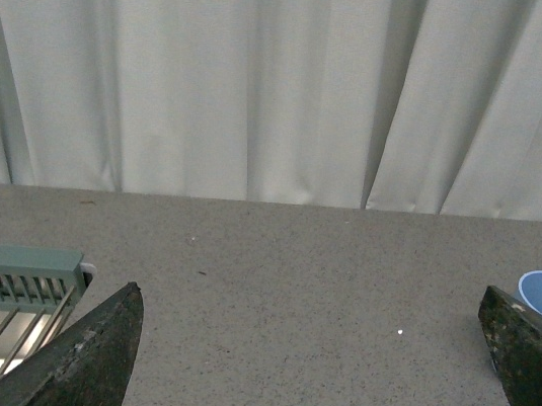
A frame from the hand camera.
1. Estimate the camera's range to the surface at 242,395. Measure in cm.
I'd estimate 36.7 cm.
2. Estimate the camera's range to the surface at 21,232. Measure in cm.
I'd estimate 56.8 cm.
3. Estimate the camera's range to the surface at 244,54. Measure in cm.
I'd estimate 54.5 cm.
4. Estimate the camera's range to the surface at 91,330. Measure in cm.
I'd estimate 7.7 cm.
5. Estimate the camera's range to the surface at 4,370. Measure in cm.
I'd estimate 41.9 cm.
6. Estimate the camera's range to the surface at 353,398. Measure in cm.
I'd estimate 37.3 cm.
